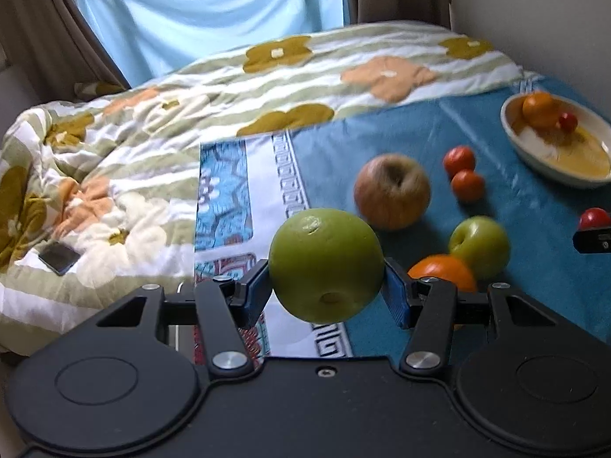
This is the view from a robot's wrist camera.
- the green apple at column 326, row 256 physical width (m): 0.047
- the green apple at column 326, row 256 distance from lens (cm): 12.2
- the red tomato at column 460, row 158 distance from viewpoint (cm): 34.2
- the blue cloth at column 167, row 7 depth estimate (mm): 1264
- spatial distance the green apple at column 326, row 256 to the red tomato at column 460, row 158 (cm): 27.2
